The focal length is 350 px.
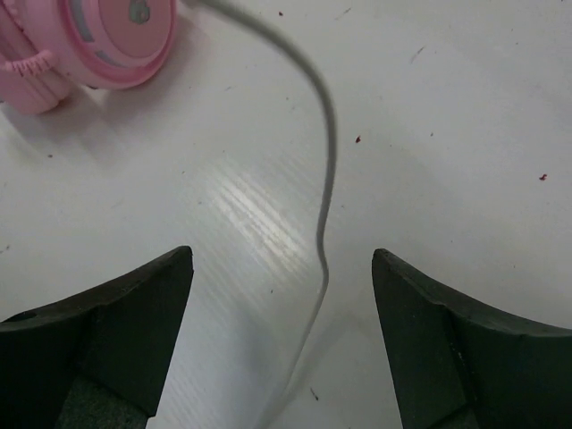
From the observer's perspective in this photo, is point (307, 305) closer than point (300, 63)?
Yes

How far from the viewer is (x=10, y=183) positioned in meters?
0.246

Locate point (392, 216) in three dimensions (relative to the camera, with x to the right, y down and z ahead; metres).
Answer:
(0.058, 0.003, 0.207)

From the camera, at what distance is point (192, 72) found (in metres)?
0.259

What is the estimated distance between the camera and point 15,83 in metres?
0.201

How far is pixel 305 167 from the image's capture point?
224mm

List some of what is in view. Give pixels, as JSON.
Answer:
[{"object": "cable", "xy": [329, 179]}]

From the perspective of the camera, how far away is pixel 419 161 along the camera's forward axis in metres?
0.216

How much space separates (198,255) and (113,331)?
0.421 feet

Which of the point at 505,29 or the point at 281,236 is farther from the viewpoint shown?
the point at 505,29

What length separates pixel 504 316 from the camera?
0.264 ft

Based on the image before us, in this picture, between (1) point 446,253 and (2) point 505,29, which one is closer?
(1) point 446,253

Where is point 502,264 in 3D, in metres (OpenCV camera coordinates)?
(0.115, 0.029, 0.191)

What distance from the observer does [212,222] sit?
21.9 cm

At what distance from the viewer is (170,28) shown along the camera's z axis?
24.5cm

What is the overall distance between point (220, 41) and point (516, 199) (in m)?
0.231

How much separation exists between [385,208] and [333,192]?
0.032 meters

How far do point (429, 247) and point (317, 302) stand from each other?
7.1 cm
